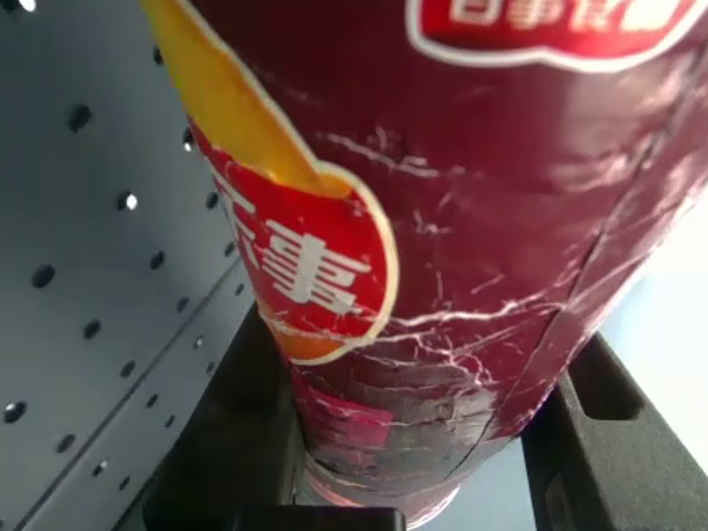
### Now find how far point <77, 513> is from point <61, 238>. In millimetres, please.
94 millimeters.

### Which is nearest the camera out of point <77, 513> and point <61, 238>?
Point <61, 238>.

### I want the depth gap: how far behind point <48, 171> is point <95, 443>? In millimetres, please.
50 millimeters.

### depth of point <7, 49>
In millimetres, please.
79 millimeters.

